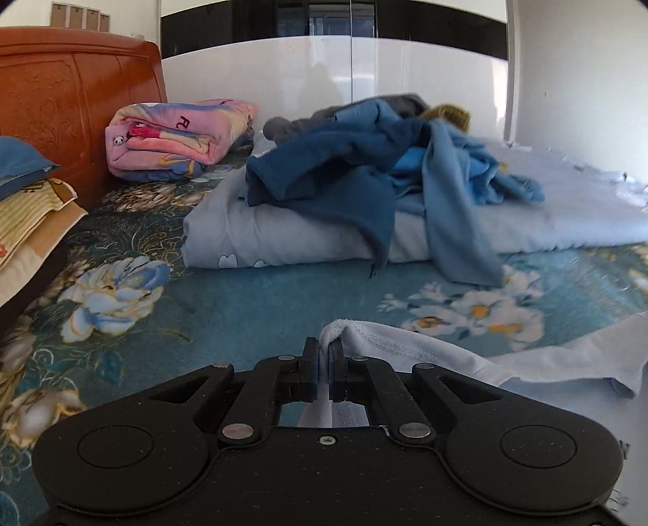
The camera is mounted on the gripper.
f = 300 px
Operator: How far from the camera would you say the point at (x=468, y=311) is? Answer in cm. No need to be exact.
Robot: 30 cm
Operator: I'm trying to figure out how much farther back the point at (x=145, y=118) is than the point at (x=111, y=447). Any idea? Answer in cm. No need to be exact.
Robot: 65 cm
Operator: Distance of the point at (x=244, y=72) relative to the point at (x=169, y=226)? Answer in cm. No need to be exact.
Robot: 125 cm
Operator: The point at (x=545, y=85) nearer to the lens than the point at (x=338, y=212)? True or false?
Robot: false
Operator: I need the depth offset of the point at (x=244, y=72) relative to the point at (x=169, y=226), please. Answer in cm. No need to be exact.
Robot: 79 cm
